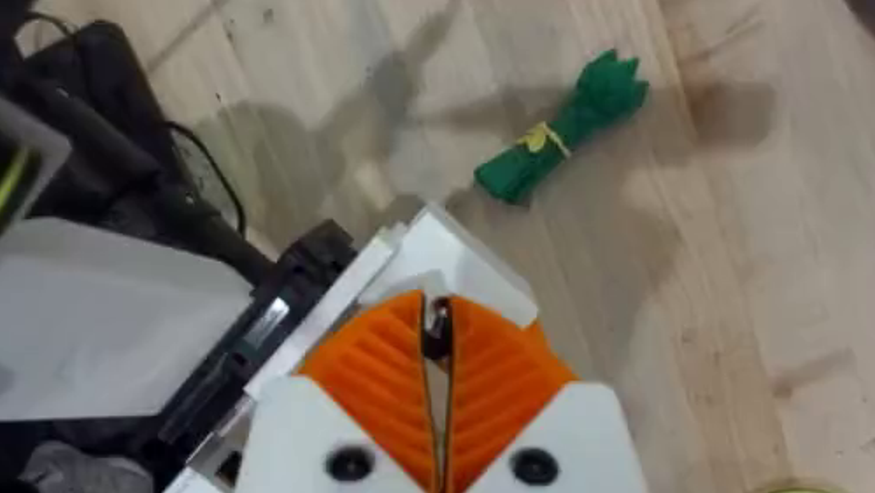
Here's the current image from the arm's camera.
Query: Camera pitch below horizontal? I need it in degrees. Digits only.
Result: 76
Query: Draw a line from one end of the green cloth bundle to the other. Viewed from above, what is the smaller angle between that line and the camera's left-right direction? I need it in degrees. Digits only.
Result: 43
